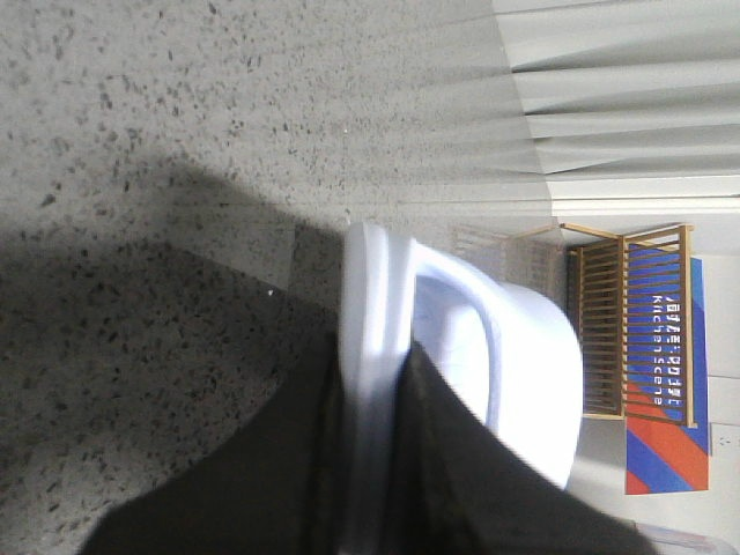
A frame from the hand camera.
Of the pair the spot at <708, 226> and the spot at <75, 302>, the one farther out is the spot at <708, 226>.
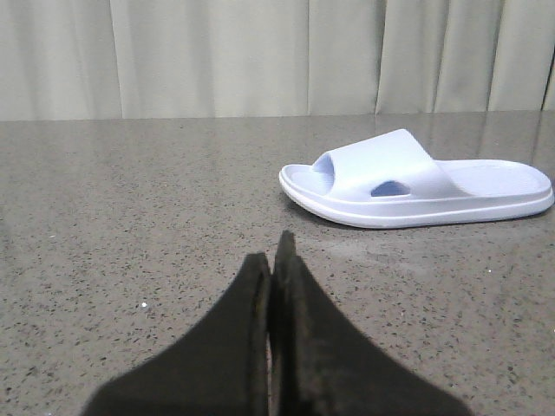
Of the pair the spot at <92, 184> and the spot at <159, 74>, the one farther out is the spot at <159, 74>.
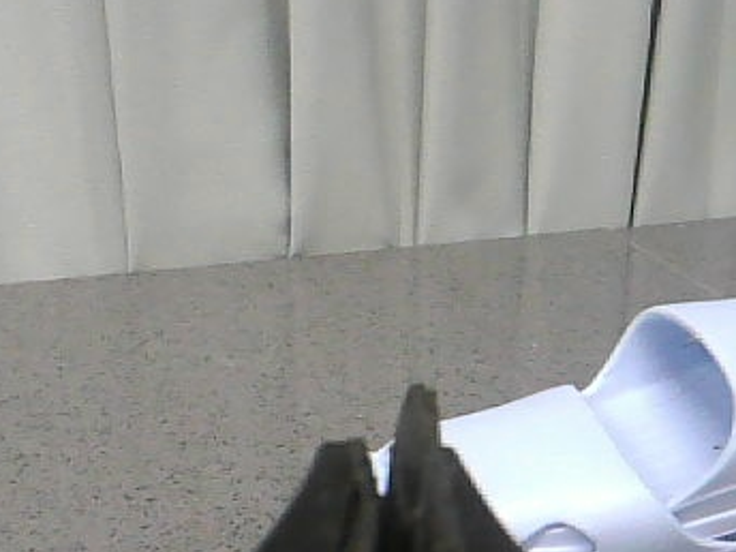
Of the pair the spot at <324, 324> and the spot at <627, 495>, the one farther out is the spot at <324, 324>.
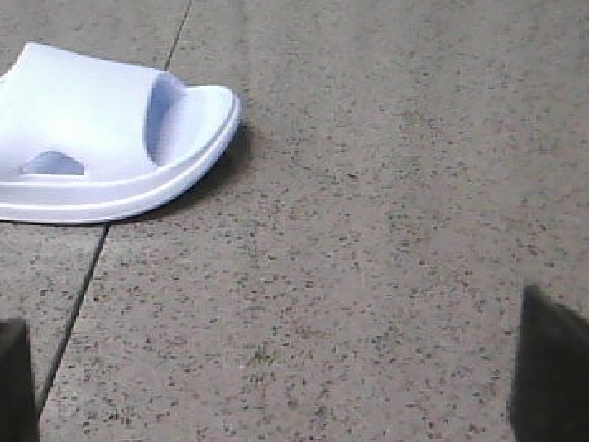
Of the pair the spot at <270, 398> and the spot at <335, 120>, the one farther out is the spot at <335, 120>.
